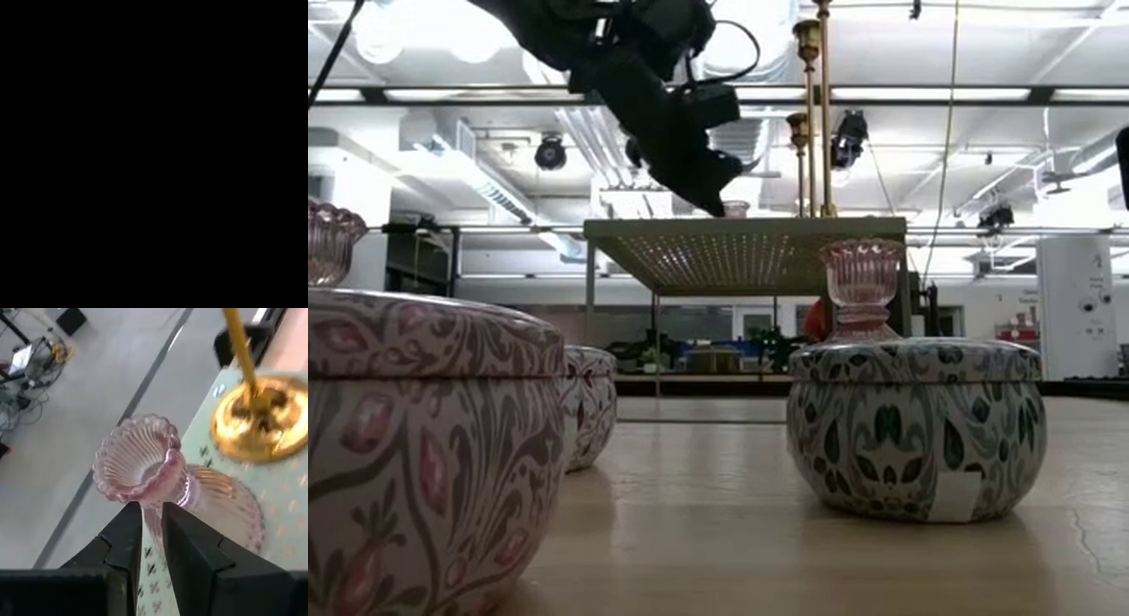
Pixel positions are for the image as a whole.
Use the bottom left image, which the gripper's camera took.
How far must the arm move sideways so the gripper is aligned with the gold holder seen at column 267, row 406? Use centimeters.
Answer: 7 centimeters to the right
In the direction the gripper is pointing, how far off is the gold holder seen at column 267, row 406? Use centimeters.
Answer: approximately 7 centimeters
